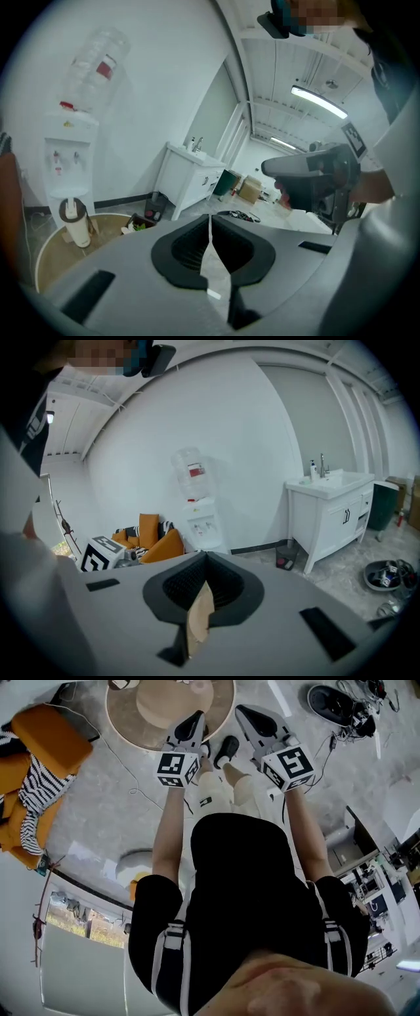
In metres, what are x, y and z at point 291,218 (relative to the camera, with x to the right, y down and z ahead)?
(2.572, 1.634, 2.338)

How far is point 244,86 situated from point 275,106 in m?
1.031

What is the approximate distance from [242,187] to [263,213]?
97.5 cm

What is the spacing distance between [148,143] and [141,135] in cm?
11.7

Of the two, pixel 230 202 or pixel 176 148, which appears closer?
pixel 176 148

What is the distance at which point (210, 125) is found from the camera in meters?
1.932

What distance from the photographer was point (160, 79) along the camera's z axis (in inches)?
26.29

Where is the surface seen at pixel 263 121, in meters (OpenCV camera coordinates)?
(2.260, -1.844, 3.559)

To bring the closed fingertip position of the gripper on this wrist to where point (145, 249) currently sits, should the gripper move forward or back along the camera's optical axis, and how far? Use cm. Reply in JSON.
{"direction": "back", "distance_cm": 6.1}

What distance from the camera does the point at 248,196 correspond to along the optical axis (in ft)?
9.548

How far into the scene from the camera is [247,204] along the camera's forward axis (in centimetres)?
255.7

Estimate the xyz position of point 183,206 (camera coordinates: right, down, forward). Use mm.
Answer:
(-296, 469, 1077)

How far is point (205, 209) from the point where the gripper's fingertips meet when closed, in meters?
1.643

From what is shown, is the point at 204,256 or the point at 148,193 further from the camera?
the point at 148,193

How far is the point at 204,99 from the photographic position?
4.732 feet

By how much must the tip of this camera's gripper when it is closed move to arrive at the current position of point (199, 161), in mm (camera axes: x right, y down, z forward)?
(-96, -93, 819)

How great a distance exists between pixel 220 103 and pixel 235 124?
99.9 cm

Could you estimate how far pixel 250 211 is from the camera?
89.22 inches

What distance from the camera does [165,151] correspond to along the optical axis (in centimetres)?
112.3

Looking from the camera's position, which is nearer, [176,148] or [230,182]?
[176,148]

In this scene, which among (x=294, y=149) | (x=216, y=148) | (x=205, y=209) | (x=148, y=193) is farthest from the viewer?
(x=294, y=149)

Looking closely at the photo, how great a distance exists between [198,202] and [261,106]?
11.159 ft

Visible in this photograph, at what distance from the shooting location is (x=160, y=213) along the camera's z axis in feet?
3.209

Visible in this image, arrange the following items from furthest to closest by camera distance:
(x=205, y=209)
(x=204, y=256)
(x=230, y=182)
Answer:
(x=230, y=182) → (x=205, y=209) → (x=204, y=256)

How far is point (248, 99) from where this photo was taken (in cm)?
252.7

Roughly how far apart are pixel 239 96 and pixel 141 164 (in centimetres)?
283.4

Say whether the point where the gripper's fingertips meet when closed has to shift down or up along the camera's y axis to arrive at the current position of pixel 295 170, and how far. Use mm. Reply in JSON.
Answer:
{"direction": "up", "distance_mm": 47}
